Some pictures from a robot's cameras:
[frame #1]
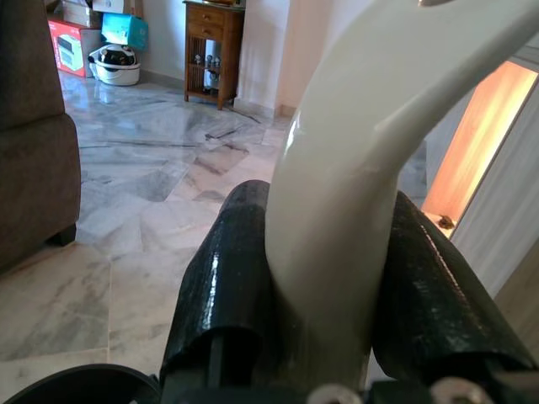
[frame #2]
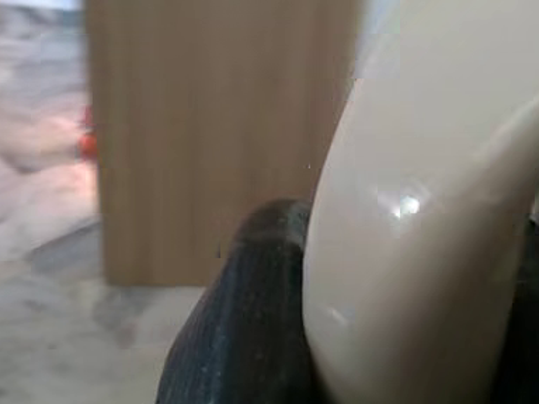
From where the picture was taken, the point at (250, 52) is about 93.1 cm away.
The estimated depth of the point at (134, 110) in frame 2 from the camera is 97.7 cm.
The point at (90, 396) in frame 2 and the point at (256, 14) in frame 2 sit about 67.2 cm from each other.
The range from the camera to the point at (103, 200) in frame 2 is 108.0 cm.
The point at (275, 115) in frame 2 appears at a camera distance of 99.1 cm.
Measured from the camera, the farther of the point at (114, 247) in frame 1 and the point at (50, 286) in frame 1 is the point at (114, 247) in frame 1.
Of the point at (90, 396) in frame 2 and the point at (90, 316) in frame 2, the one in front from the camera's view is the point at (90, 396) in frame 2.
